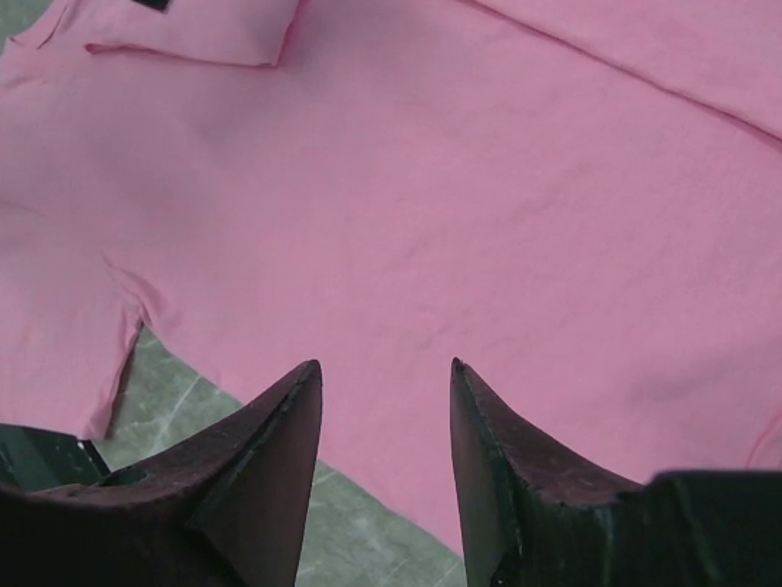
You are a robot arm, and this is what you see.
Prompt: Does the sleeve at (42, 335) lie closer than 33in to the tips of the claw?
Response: yes

